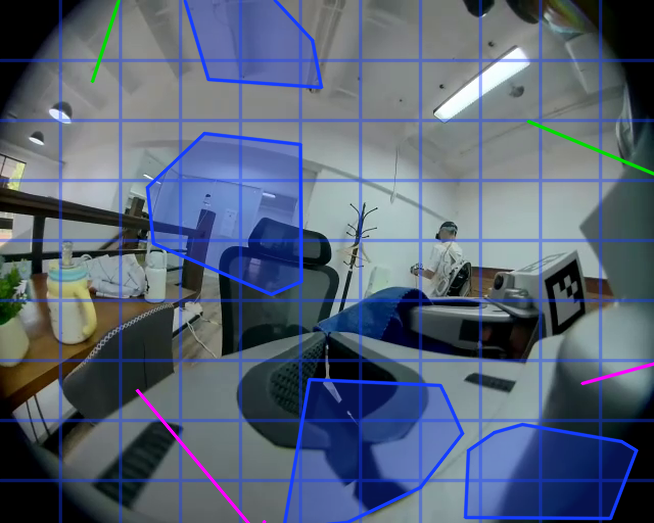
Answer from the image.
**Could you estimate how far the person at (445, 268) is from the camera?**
1.27 m

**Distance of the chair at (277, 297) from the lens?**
0.62 m

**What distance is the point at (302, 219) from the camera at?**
3.63 m

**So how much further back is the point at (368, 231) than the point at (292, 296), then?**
1.27 m

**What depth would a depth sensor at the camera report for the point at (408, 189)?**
1.99 m

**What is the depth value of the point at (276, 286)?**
0.63 m

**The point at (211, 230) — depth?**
1.64 m

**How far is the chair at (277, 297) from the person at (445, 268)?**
1.51 m

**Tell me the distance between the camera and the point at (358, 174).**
1.83 m

